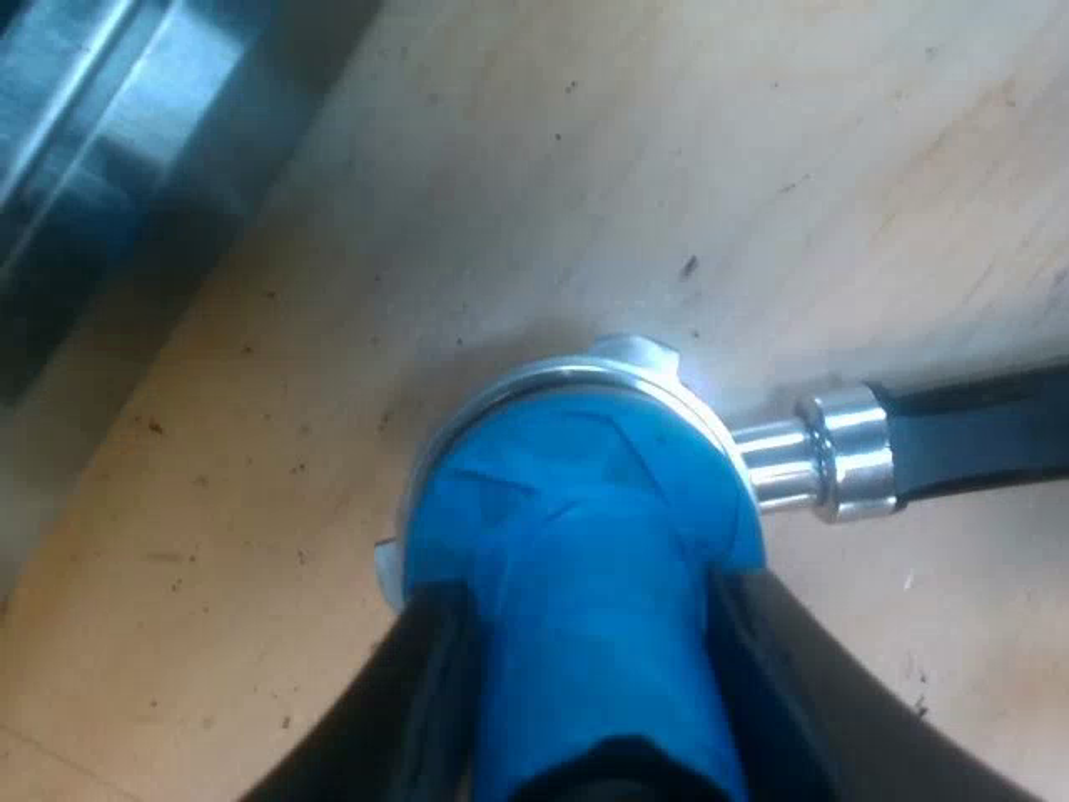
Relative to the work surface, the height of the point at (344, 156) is 0 mm.
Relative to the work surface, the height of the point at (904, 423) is 21 mm.
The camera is 201 mm above the work surface.
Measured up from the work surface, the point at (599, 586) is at 96 mm.
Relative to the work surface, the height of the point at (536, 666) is 107 mm.
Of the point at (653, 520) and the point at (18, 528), the point at (653, 520) is higher.
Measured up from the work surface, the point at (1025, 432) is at 21 mm.
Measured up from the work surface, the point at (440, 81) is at 0 mm.
